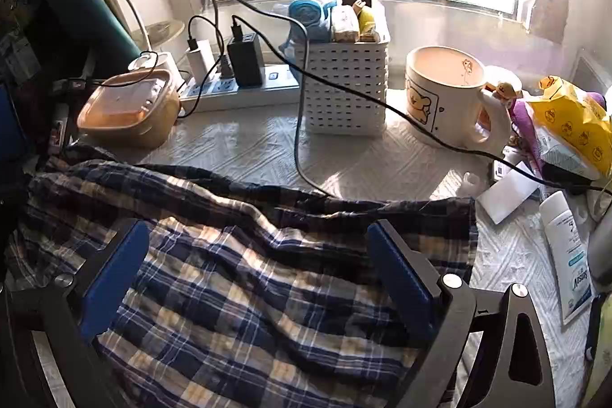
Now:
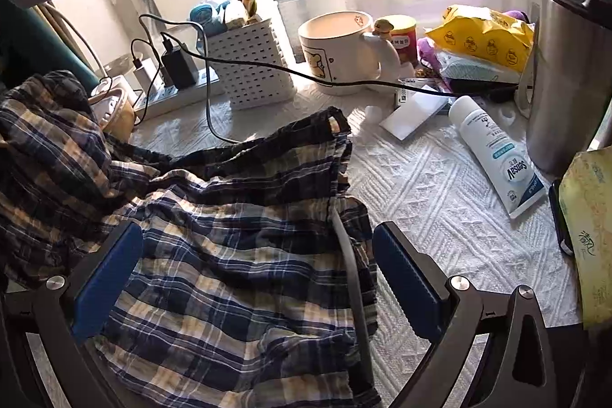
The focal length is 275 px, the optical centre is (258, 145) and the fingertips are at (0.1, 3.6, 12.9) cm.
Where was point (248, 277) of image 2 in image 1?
[333, 372]
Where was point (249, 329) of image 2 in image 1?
out of view
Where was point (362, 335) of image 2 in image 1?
out of view
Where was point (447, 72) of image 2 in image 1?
[546, 156]
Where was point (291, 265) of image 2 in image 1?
[385, 364]
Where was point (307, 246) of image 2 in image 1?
[399, 338]
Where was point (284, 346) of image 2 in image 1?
out of view
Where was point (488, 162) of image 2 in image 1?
[563, 267]
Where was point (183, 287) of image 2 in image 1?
[256, 380]
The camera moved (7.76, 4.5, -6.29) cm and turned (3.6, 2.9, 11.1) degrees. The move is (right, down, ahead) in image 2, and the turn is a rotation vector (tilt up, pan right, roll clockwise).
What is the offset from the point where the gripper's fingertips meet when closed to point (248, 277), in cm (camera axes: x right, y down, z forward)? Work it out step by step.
In image 1: (333, 372)
Lens distortion: too large to triangulate
Estimated depth ≈ 18.5 cm
Right of the camera ≈ -0.8 cm
Down from the camera ≈ 9.7 cm
From the fingertips = (right, down, depth) - fingertips = (-0.8, 9.7, 18.5) - (0.1, 3.6, 12.9) = (-0.9, 6.1, 5.6) cm
Would closing now pinch that exact spot? no
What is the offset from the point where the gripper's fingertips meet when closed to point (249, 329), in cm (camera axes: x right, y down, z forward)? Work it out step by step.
In image 1: out of view, so can't triangulate
Estimated depth ≈ 16.0 cm
Right of the camera ≈ -0.7 cm
Down from the camera ≈ 12.8 cm
From the fingertips = (right, down, depth) - fingertips = (-0.7, 12.8, 16.0) - (0.1, 3.6, 12.9) = (-0.8, 9.2, 3.1) cm
Would closing now pinch that exact spot? no
